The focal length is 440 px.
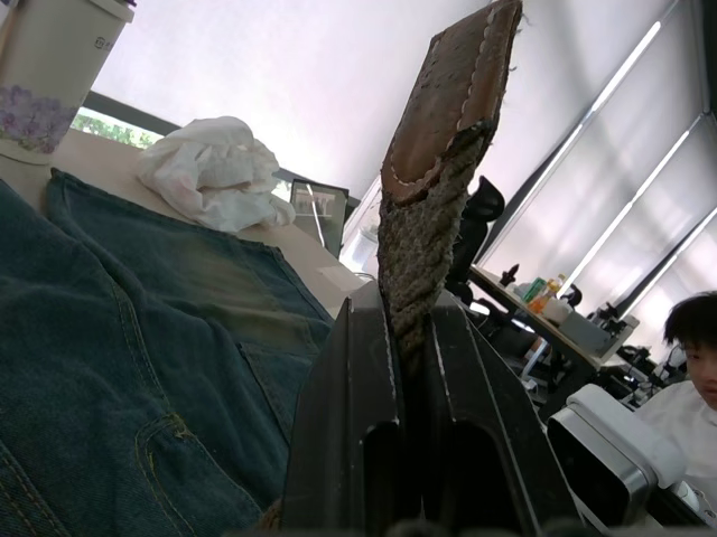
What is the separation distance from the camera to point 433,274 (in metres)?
0.072

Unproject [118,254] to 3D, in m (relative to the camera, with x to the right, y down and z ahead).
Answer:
(-0.200, -0.013, 0.365)

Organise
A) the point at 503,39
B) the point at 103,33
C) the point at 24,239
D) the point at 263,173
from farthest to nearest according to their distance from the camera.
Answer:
the point at 263,173 > the point at 103,33 > the point at 24,239 > the point at 503,39

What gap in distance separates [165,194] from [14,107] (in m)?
0.173

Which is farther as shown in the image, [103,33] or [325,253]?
[325,253]

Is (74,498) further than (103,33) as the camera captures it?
No

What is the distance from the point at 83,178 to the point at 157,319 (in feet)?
0.807

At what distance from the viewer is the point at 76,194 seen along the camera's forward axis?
40.8cm

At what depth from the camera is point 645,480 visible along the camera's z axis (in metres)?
0.168

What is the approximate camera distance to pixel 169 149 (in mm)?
548

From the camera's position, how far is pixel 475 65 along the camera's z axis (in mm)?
84

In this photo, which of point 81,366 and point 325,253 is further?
point 325,253

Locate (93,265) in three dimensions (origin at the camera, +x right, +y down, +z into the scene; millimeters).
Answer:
(-184, -3, 304)

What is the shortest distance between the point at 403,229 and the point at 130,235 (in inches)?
15.79

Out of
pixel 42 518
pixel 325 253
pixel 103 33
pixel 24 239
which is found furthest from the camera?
pixel 325 253

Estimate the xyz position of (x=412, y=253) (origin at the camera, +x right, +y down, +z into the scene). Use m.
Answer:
(0.009, -0.003, 0.075)

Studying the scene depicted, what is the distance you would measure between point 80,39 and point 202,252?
223 mm

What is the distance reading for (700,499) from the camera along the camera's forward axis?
18.9cm

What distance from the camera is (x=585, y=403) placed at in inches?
7.67

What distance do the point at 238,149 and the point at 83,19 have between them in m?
0.233

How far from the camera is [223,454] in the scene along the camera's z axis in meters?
0.253

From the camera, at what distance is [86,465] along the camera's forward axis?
0.201 metres

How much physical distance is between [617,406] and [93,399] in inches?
10.15
